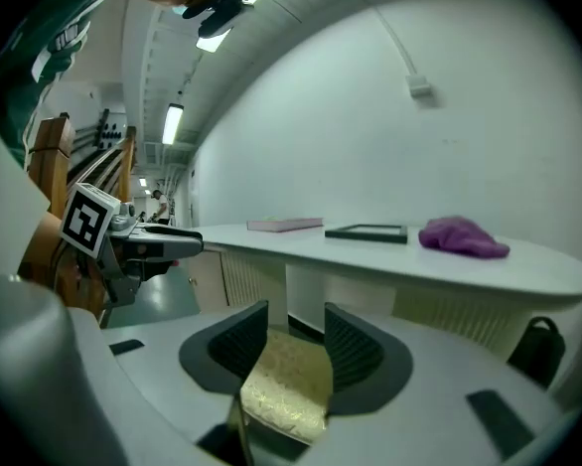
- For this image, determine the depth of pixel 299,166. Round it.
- The depth is 83 cm.
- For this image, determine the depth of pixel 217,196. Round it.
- The depth is 175 cm.
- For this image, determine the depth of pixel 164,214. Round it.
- The depth is 305 cm.
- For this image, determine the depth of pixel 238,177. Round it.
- The depth is 133 cm.
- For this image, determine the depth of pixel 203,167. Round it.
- The depth is 215 cm.
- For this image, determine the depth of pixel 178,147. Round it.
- The depth is 238 cm.
